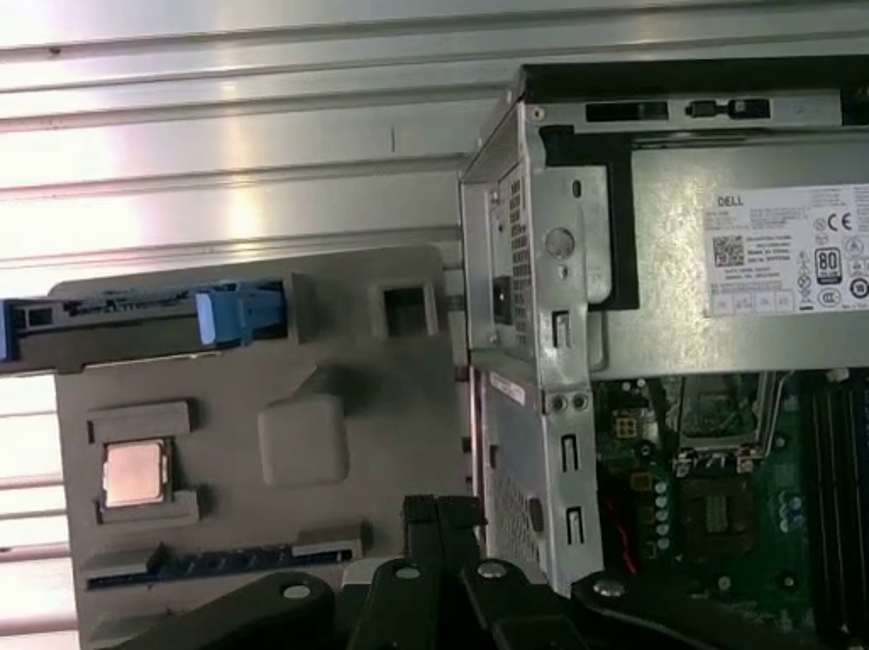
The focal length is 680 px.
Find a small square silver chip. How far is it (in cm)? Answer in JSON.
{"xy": [136, 464], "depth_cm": 35.6}
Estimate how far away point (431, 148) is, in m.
0.383
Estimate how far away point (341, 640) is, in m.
0.108
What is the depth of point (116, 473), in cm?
35.5
